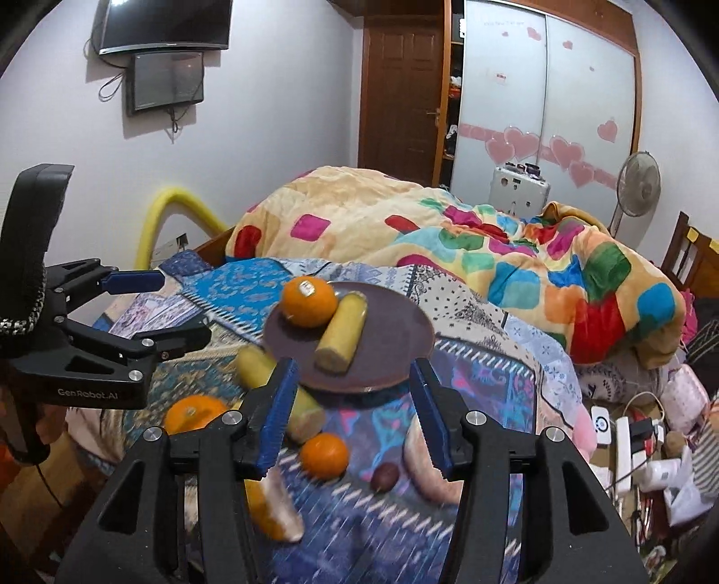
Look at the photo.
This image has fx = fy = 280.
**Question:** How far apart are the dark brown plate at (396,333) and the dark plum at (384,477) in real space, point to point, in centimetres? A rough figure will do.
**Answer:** About 18 cm.

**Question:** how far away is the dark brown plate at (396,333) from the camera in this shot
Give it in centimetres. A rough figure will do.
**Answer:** I'd estimate 33 cm.

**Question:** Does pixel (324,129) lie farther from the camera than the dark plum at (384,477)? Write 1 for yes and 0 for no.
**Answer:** 1

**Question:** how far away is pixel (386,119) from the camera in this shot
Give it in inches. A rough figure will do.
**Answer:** The depth is 90 in.

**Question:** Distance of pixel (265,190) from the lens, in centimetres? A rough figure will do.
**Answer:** 173 cm or so.

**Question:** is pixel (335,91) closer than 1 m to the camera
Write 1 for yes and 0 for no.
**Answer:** 0

